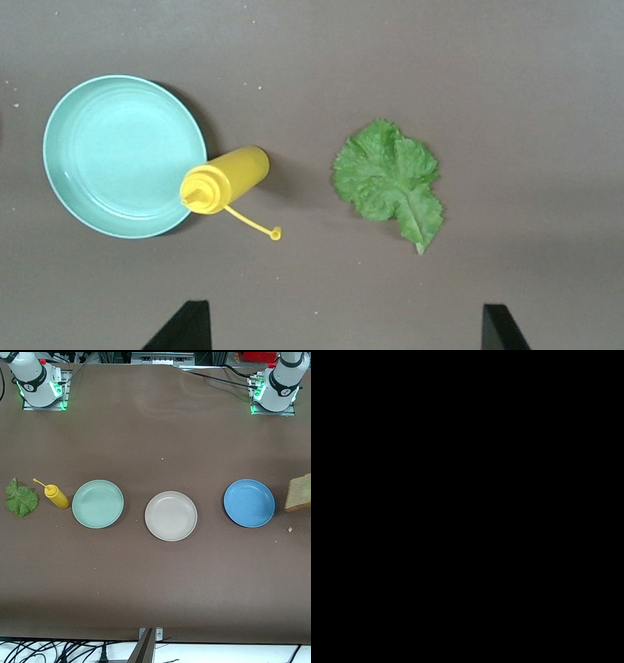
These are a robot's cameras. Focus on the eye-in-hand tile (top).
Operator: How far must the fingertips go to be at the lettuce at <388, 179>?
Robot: The lettuce at <388, 179> is 15.4 inches away.
